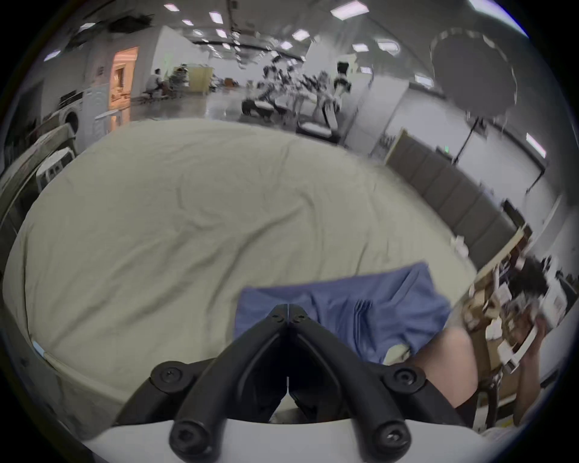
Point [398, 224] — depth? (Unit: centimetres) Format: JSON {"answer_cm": 45.7}
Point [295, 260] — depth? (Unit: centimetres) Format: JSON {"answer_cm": 26.2}
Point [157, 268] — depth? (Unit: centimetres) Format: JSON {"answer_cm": 18.6}
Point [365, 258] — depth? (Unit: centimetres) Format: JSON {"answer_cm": 30.7}
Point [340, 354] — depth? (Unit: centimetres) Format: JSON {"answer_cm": 6.9}
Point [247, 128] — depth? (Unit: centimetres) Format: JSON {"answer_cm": 73.2}
